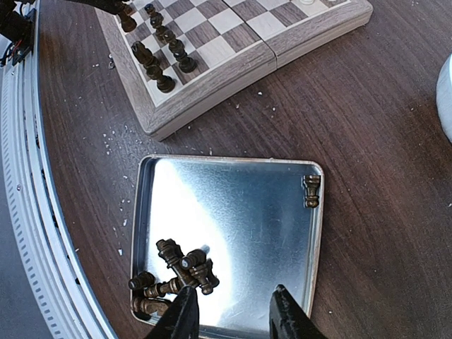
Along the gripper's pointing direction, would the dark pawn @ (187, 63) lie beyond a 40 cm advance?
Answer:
No.
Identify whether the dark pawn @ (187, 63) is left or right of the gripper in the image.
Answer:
Left.
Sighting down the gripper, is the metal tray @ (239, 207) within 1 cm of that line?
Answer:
No.
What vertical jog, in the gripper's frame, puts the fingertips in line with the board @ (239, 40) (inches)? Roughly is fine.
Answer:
5 in up.
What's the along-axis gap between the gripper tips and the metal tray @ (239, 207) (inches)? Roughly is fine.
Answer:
Around 5 in.
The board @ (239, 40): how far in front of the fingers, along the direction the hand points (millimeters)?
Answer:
Around 182 mm.
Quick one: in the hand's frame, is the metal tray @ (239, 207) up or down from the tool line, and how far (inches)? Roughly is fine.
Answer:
1 in down.
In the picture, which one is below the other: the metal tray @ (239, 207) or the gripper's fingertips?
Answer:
The gripper's fingertips.
